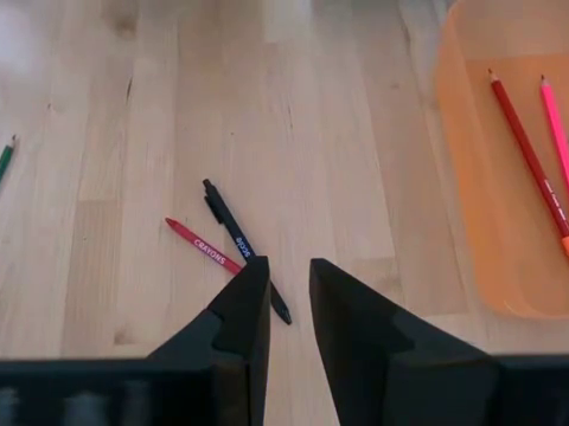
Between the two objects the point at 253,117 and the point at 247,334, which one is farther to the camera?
the point at 253,117

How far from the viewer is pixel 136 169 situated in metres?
0.358

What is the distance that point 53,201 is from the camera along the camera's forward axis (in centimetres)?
35.2

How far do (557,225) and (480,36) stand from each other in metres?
0.176

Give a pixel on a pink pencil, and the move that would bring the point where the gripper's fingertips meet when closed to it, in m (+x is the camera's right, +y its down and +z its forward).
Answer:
(562,142), offset (0.234, -0.078, 0.233)

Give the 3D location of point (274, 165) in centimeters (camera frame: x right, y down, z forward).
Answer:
(-1.0, -4.4, 35.3)

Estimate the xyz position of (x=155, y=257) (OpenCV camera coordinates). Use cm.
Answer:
(-11.3, 3.9, 32.9)

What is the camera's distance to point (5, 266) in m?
0.332

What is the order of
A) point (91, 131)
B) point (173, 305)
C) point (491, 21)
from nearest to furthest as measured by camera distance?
point (173, 305), point (491, 21), point (91, 131)

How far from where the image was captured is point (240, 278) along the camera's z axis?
0.090 m

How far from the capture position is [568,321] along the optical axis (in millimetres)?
299

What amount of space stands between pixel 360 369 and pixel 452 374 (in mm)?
30

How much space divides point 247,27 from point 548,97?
29.7 centimetres

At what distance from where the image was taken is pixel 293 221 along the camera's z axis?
0.335 meters

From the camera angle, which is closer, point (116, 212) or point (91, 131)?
point (116, 212)

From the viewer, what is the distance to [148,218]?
34.1cm

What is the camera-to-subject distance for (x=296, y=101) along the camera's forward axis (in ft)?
1.231

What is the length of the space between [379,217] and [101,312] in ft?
0.818
